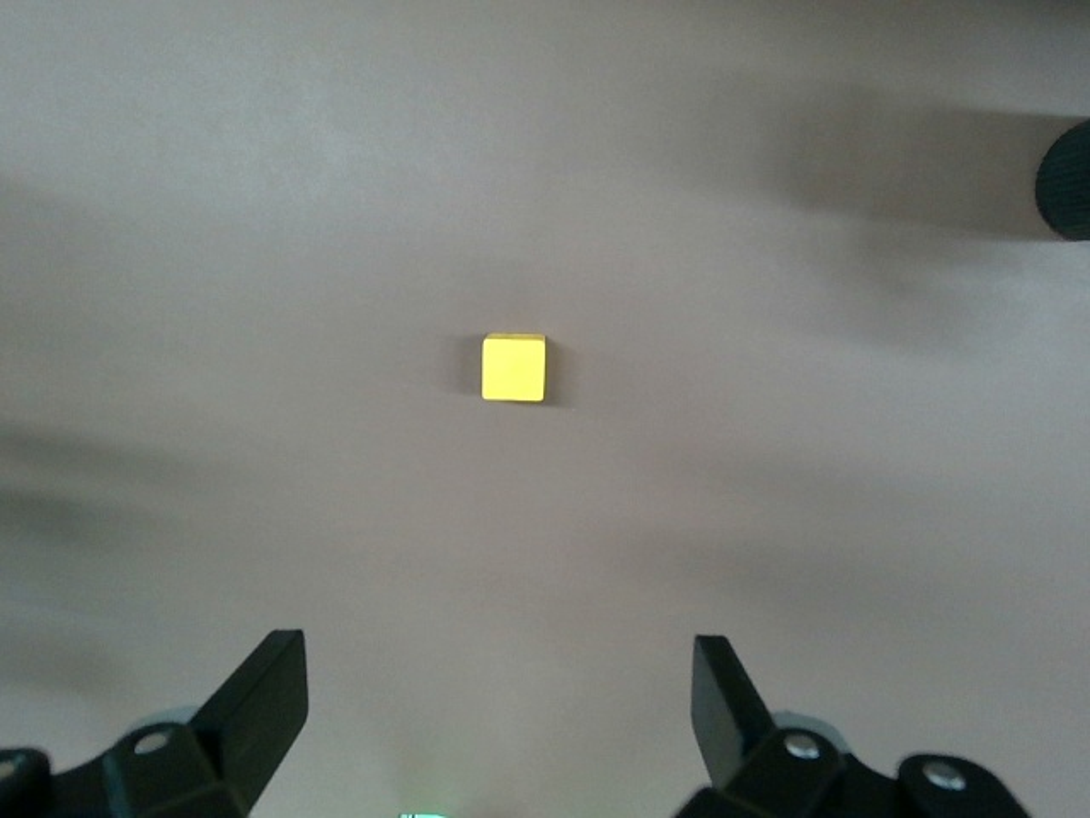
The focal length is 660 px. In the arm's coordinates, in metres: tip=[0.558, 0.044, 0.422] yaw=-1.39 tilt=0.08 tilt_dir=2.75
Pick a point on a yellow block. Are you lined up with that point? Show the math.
Yellow block: at (513, 358)
Spot straight below the gripper: (552, 392)
Gap right in the image ≈ -0.029 m
Gap up in the image ≈ 0.036 m
Image right, in the arm's axes = (cos(yaw), sin(yaw)) = (cos(-1.39), sin(-1.39)) = (0.180, -0.984)
Image up, in the arm's axes = (-sin(yaw), cos(yaw)) = (0.984, 0.180)
Move = gap right × image right + gap up × image up = -0.029 × (0.180, -0.984) + 0.036 × (0.984, 0.180) = (0.030, 0.035) m
New position = tip + move = (0.558, 0.044) + (0.030, 0.035) = (0.588, 0.079) m
Distance to move = √(0.030² + 0.035²) = 0.046 m
Lined up (within 0.02 m)? 0.046 ≥ 0.02, so no
